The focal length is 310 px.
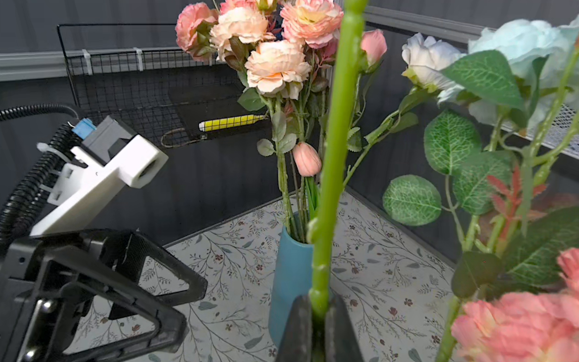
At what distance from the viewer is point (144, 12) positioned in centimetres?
52.7

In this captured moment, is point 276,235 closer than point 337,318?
No

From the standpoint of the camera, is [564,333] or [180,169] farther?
[180,169]

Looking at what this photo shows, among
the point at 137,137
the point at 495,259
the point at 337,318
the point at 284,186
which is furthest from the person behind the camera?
the point at 284,186

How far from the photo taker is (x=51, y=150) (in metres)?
0.234

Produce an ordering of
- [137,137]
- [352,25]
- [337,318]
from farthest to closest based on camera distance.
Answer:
[137,137]
[337,318]
[352,25]

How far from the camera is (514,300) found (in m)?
0.154

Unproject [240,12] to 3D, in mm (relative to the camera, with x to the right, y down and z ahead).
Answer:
(-56, -186, 345)

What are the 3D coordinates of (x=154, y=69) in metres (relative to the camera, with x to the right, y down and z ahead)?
(-0.245, -0.196, 0.572)

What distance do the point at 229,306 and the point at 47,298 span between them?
0.452m

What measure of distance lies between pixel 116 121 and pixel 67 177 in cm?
4.9

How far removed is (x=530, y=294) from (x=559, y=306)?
0.013 m

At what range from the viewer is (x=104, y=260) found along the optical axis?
25.7 cm

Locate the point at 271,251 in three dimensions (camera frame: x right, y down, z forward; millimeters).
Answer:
(-35, 140, 713)

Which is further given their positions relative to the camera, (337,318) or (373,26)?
(373,26)

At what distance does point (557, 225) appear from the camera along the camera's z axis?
0.149m

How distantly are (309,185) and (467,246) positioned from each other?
0.265 m

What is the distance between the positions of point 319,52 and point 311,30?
36 millimetres

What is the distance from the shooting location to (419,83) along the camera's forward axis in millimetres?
347

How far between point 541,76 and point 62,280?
0.280m

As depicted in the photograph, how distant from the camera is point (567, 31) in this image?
0.481ft

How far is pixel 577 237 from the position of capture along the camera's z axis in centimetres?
14.5

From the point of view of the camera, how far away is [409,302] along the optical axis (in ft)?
2.012
